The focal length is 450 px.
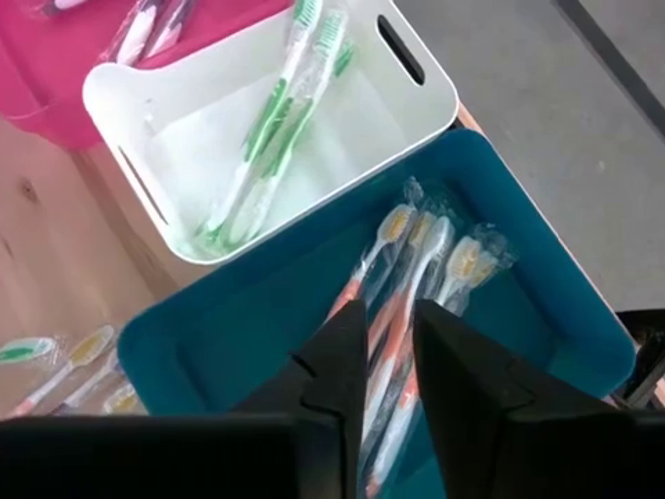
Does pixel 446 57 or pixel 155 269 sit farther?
pixel 446 57

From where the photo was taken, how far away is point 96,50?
0.356 meters

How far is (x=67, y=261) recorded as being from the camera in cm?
32.0

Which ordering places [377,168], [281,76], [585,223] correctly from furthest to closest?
[585,223] > [281,76] > [377,168]

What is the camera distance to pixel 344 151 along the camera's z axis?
13.63 inches

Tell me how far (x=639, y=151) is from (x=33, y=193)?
153.6 centimetres

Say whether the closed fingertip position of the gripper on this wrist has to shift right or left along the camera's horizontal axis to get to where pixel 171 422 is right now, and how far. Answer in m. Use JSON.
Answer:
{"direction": "left", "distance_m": 0.029}

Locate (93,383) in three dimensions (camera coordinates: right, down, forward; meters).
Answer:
(-0.154, 0.087, 0.301)

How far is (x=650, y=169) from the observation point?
130.9 cm

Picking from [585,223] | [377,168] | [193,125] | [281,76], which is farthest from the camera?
[585,223]

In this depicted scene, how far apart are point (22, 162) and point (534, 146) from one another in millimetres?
1272

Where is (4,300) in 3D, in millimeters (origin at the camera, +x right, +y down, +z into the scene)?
(-217, 34, 311)

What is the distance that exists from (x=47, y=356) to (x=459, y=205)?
301 mm

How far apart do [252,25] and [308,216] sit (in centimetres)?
13.9

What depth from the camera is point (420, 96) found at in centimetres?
30.7

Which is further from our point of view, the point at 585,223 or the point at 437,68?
the point at 585,223

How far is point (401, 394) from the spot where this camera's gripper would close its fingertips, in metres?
0.204

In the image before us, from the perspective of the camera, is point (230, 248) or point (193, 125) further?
point (193, 125)

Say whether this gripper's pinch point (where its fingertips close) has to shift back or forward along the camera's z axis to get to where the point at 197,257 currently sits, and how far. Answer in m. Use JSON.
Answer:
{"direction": "forward", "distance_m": 0.151}

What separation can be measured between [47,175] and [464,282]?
30.4 cm

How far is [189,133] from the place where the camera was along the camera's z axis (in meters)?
0.337

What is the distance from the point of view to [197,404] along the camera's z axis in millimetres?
299

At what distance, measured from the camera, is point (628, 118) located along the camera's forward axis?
4.410ft

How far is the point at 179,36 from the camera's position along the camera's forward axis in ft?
1.161

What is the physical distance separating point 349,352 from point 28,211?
1.086ft

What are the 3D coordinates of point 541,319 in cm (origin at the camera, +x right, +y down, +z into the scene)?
(15.4, 5.2, 32.7)

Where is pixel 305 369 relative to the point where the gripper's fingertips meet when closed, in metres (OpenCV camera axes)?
(-0.021, 0.001, -0.037)
